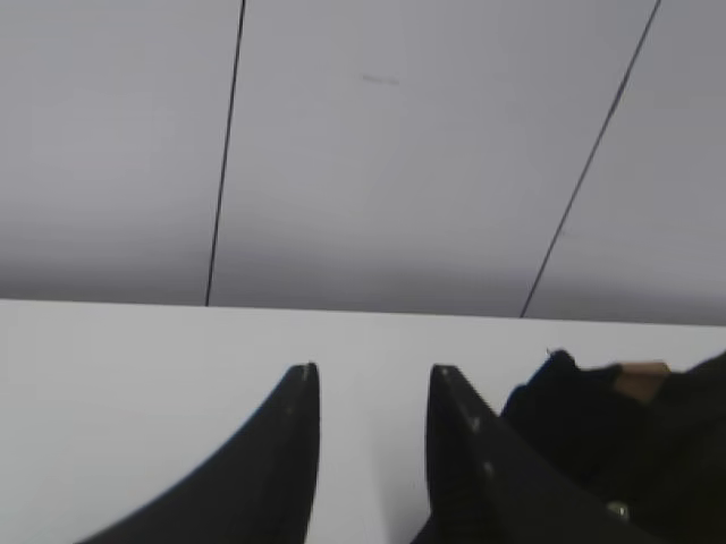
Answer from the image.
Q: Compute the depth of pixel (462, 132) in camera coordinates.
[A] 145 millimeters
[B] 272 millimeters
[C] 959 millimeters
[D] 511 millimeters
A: D
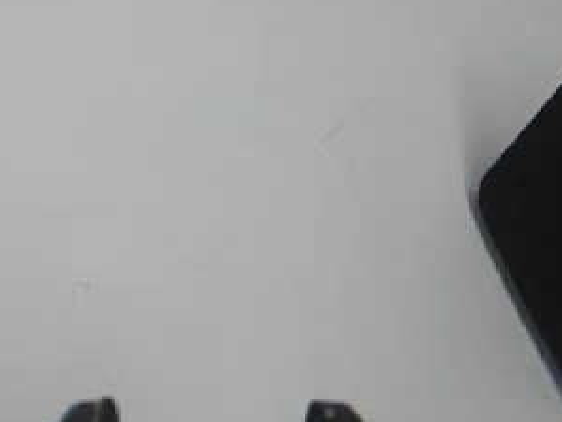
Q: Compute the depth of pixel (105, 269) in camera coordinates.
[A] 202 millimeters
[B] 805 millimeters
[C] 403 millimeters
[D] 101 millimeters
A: C
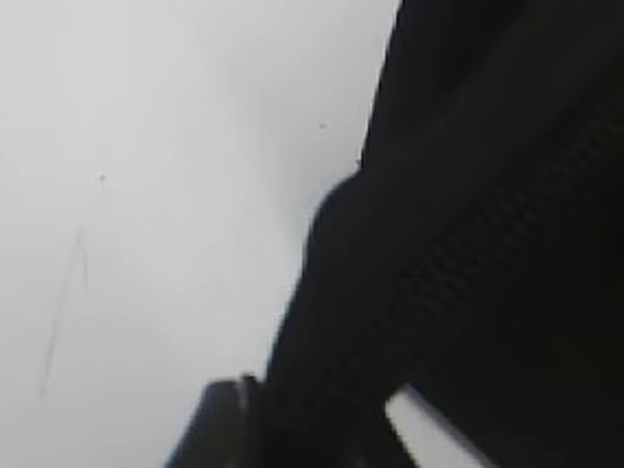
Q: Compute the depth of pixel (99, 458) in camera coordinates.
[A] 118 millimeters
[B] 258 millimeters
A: B
